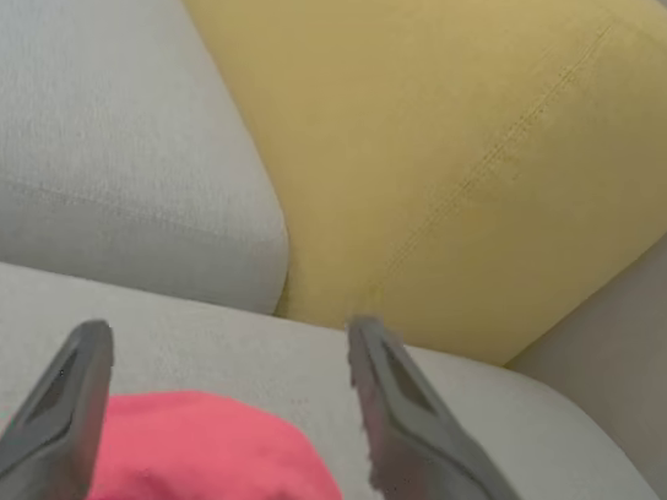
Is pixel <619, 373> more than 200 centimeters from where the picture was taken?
no
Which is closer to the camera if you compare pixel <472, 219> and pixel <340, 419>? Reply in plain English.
From the camera's viewpoint, the closer of pixel <472, 219> and pixel <340, 419> is pixel <340, 419>.
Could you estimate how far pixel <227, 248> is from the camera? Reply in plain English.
Measured from the camera, pixel <227, 248> is 55.5 centimeters away.
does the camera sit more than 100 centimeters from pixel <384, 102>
no
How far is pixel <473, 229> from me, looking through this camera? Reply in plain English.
The distance between the lens and pixel <473, 229> is 57.6 centimeters.
